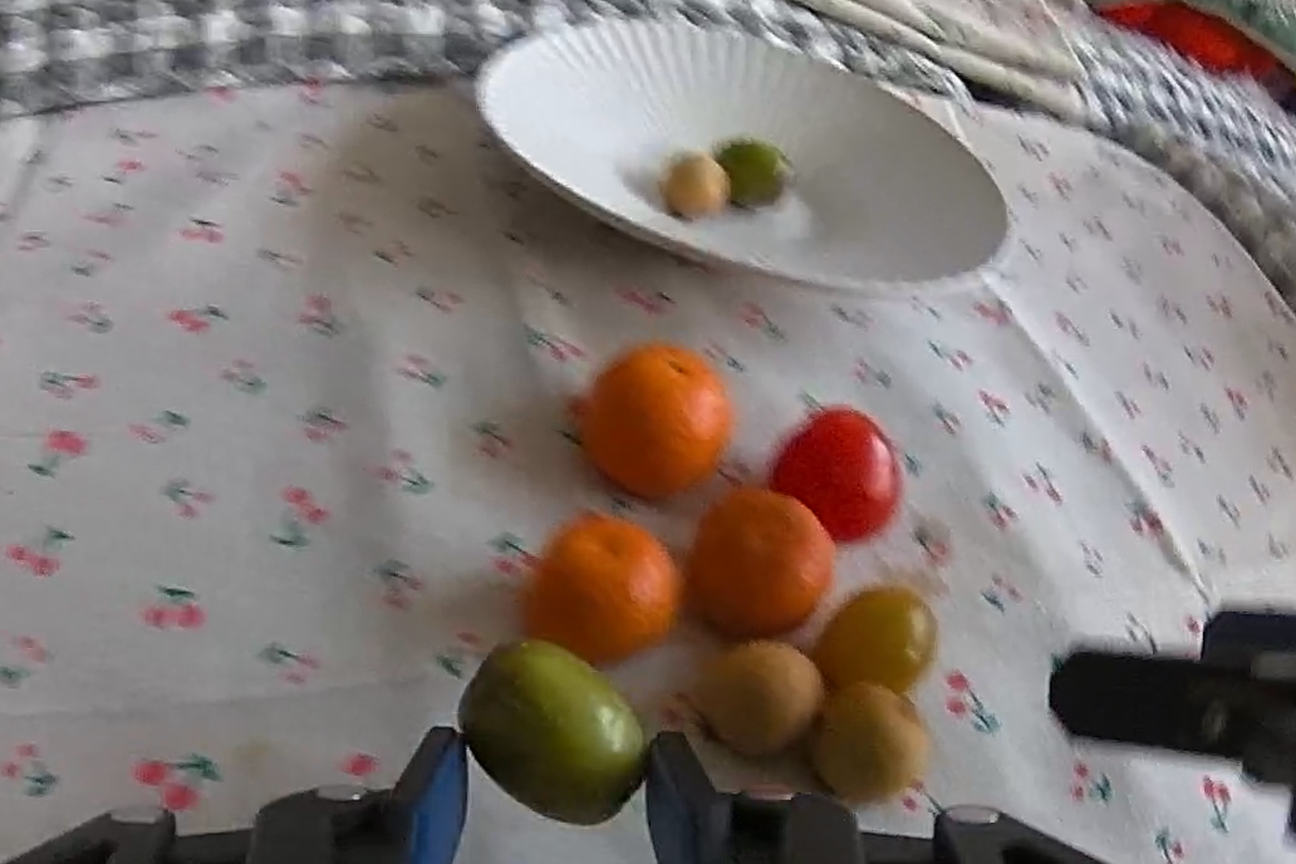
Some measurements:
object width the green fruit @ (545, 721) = 1.3 inches
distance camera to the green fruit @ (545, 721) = 5.7 inches
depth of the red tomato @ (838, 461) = 9.7 inches
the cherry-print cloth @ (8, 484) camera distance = 9.1 inches
